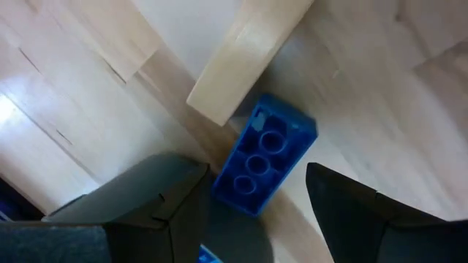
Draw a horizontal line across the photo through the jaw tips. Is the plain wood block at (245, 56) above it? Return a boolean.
True.
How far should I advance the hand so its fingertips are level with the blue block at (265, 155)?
1.4 centimeters.
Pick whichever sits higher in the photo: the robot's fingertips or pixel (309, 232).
The robot's fingertips.
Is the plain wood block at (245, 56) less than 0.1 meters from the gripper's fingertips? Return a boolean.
True
